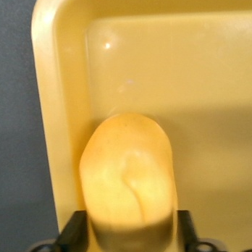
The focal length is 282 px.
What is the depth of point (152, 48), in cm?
18.2
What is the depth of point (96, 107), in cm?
18.7
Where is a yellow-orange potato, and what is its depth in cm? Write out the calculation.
Pixel: (127, 175)
Edges: (82, 196), (175, 186)
Size in pixels = sqrt((175 - 82)^2 + (196 - 186)^2) = 94 px
Actual size ≈ 5.3 cm
Distance from the camera = focal length * actual size / size in pixels = 282 * 5.3 / 94 = 15.9 cm
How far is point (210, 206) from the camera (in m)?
0.21
